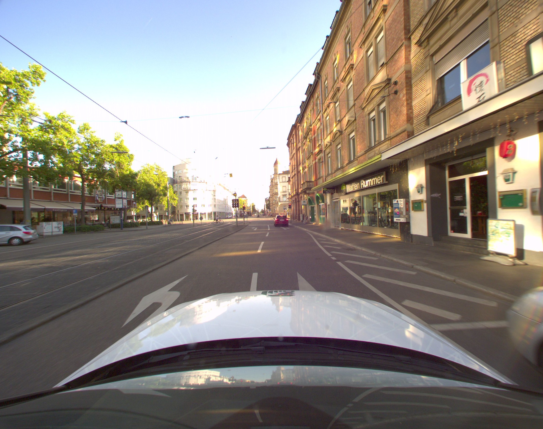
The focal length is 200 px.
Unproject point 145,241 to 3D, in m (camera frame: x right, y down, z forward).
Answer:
(-8.29, 1.78, 12.92)

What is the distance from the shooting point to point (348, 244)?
379 inches

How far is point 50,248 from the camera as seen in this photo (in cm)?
1254

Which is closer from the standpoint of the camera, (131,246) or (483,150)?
(483,150)

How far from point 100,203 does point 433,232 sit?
44222mm

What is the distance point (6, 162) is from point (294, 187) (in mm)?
33827

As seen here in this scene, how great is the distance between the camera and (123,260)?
23.1 ft

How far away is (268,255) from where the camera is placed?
769cm

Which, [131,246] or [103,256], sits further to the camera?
[131,246]

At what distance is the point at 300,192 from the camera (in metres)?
33.3

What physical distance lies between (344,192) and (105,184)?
105 ft

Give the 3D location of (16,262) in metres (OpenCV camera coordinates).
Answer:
(-9.54, 1.79, 7.49)

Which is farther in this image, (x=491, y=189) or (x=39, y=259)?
(x=39, y=259)

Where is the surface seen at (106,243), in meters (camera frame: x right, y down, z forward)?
(-10.86, 1.90, 13.04)

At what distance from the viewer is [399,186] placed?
376 inches

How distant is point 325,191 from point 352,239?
23.5ft

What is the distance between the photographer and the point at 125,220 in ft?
112

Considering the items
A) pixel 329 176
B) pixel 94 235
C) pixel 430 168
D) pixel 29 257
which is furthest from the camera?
pixel 94 235

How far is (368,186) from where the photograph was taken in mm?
12010

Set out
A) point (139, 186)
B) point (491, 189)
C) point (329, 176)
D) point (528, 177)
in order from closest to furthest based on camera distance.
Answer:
point (528, 177) < point (491, 189) < point (329, 176) < point (139, 186)

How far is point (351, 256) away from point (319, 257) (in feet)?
3.88

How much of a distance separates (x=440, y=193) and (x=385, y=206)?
414cm

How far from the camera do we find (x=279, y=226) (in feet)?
86.1
